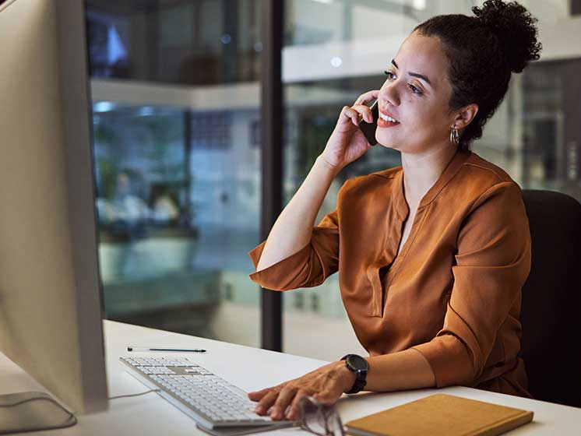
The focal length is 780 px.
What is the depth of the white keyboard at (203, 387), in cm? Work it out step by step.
Opposite edges: (120, 358), (286, 424)
True size: about 27.3 cm
Apparent size = sqrt((286 - 120)^2 + (424 - 358)^2) = 179 px
Depth = focal length * true size / apparent size = 780 * 27.3 / 179 = 119.0 cm
